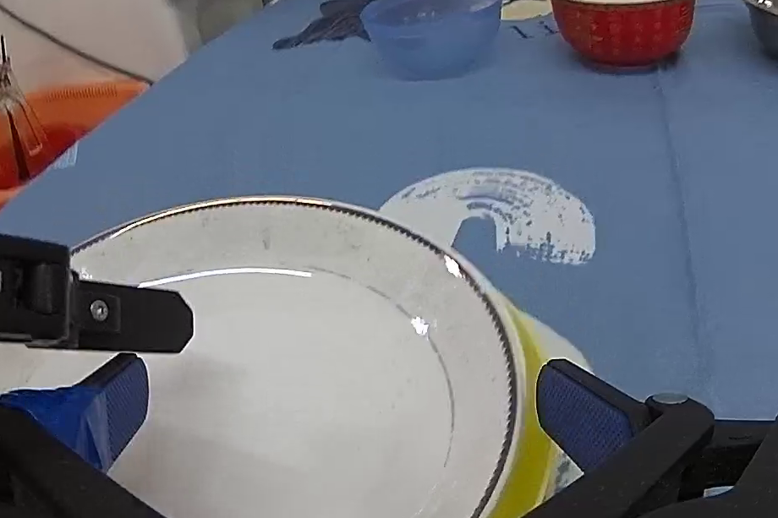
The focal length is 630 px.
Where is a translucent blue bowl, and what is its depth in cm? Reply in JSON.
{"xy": [431, 31], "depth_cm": 39.5}
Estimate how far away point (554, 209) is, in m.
0.275
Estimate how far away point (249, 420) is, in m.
0.164
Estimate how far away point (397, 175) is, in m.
0.330
